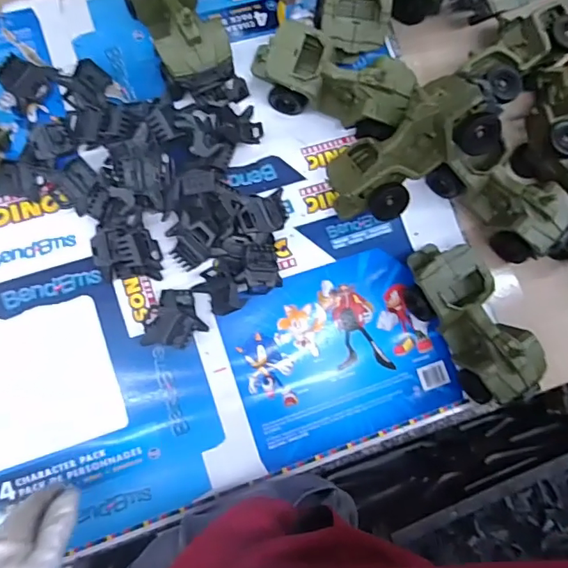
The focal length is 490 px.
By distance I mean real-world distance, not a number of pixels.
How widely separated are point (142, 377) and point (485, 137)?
448 mm

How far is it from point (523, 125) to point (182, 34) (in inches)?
17.00

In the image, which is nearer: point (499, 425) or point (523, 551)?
point (523, 551)

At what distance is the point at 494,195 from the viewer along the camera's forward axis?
0.60 m

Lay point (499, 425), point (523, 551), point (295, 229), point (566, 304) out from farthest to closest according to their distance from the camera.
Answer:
point (499, 425), point (523, 551), point (566, 304), point (295, 229)

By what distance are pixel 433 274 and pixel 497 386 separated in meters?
0.14

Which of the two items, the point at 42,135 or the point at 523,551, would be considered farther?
the point at 523,551

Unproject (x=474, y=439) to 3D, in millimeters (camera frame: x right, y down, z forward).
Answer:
(322, 264, 857)

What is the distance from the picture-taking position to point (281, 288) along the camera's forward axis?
58.2cm

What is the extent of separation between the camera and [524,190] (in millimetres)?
568

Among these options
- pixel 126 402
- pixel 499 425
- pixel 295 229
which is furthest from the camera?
pixel 499 425

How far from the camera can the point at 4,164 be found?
0.53m

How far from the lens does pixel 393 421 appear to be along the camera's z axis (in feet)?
1.92

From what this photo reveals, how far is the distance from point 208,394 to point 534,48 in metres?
0.57

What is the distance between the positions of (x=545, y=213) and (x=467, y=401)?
0.767 feet

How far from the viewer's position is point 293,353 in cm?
57.2

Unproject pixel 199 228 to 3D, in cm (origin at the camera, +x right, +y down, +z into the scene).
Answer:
(-9.3, -6.0, 52.7)

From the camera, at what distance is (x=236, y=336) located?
0.56 meters

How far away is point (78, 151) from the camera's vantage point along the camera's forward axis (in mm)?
549

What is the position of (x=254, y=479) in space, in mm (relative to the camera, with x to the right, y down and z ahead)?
(-34, 218, 547)

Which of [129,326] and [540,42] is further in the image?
[540,42]

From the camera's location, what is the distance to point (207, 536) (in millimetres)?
390

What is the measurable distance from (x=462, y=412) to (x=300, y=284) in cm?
24.7
